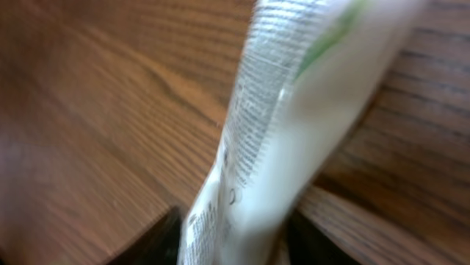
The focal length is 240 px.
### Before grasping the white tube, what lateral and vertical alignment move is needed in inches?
1.4 inches right, then 2.5 inches up.

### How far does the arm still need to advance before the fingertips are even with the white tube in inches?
Roughly 1.2 inches.

